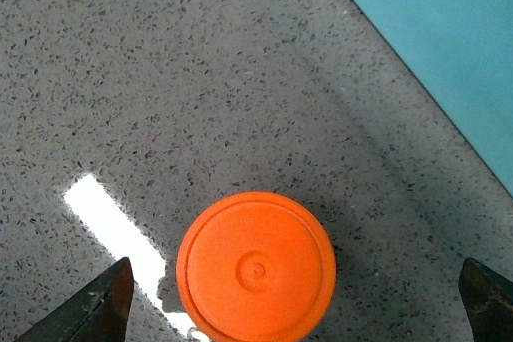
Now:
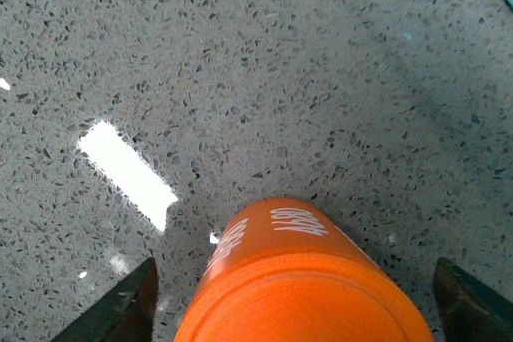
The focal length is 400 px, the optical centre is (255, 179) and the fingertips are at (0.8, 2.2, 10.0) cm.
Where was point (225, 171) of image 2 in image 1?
[212, 180]
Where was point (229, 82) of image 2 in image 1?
[217, 117]
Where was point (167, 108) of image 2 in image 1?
[171, 134]
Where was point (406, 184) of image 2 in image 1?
[344, 193]
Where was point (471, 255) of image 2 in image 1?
[393, 247]
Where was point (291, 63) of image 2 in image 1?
[261, 105]
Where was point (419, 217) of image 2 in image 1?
[354, 217]
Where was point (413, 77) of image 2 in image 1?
[347, 117]
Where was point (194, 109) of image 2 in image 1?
[191, 135]
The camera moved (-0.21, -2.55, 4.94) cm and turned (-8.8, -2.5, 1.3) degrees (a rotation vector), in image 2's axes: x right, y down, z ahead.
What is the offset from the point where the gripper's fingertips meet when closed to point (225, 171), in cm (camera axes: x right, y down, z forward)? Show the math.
In image 1: (212, 180)
Lens distortion: small
With the camera's turn undone = (212, 180) rotated by (8.8, 2.5, -1.3) degrees = (229, 119)
Disparity in y = 119 − 171 = -52 px
Pixels from centre = 119 − 179 = -60 px
Depth = (focal length × move down − pixels from centre × move ahead) ÷ disparity = (400 × (-2.55) − (-60) × 4.94) ÷ (-52) = (-1020 − (-296.4)) ÷ (-52) = -723.6 ÷ (-52) = 13.9 cm
Right of the camera = (x − centre x) × depth ÷ focal length = (225 − 255) × 13.9 ÷ 400 = -1.0 cm
Down from the camera = (y − centre y) × depth ÷ focal length = (171 − 179) × 13.9 ÷ 400 = -0.3 cm
From the fingertips = (right, down, depth) − fingertips = (-1.0, -0.3, 13.9) − (0.8, 2.2, 10.0) = (-1.8, -2.5, 3.9) cm
Between the fingers? no
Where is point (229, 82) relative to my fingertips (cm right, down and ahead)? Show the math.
In image 1: (217, 117)
Lens distortion: small
With the camera's turn undone = (217, 117) rotated by (8.8, 2.5, -1.3) degrees = (231, 53)
Disparity in y = 53 − 82 = -29 px
Pixels from centre = 53 − 179 = -126 px
Depth = (focal length × move down − pixels from centre × move ahead) ÷ disparity = (400 × (-2.55) − (-126) × 4.94) ÷ (-29) = (-1020 − (-622.44)) ÷ (-29) = -397.56 ÷ (-29) = 13.7 cm
Right of the camera = (x − centre x) × depth ÷ focal length = (229 − 255) × 13.7 ÷ 400 = -0.9 cm
Down from the camera = (y − centre y) × depth ÷ focal length = (82 − 179) × 13.7 ÷ 400 = -3.3 cm
From the fingertips = (right, down, depth) − fingertips = (-0.9, -3.3, 13.7) − (0.8, 2.2, 10.0) = (-1.7, -5.5, 3.7) cm
Between the fingers? no
